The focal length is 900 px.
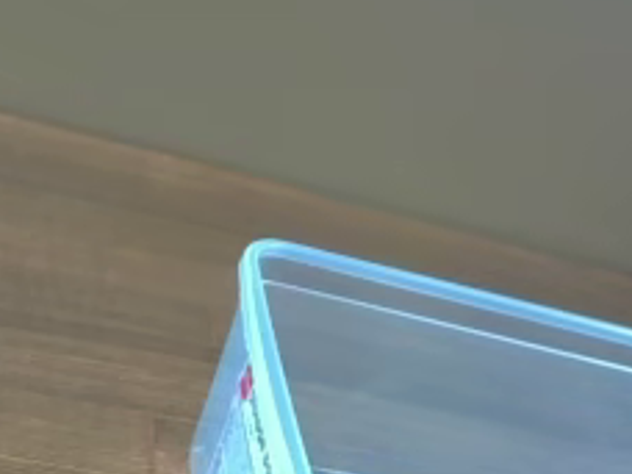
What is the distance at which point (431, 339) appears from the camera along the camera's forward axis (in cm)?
37.5

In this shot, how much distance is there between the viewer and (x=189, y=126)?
614 millimetres

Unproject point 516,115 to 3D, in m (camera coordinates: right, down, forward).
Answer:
(0.134, -0.084, 0.661)

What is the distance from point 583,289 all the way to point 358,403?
1.172ft

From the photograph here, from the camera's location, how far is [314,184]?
658 millimetres

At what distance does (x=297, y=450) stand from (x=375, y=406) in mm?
139

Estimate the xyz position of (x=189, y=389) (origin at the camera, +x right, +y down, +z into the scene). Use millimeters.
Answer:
(-58, 70, 408)

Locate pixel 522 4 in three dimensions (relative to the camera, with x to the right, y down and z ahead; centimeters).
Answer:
(12.9, -15.0, 61.8)

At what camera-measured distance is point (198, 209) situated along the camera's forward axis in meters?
0.569

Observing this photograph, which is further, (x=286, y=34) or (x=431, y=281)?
(x=286, y=34)

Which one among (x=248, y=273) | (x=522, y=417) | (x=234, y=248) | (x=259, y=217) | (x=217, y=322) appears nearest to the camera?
(x=248, y=273)

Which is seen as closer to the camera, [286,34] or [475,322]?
[475,322]

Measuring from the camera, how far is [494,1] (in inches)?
24.14

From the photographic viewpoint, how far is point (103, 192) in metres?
0.538

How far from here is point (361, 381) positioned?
37.7 centimetres

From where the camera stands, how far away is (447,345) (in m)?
0.379

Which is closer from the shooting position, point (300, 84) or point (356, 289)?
point (356, 289)

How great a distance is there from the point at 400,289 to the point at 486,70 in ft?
1.039

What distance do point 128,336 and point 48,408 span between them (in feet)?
0.235

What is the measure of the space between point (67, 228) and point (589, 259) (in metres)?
0.425

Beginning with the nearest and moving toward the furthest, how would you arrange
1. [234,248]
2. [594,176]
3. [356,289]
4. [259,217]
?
1. [356,289]
2. [234,248]
3. [259,217]
4. [594,176]

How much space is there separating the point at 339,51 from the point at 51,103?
19.4cm

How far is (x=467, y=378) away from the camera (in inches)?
15.28
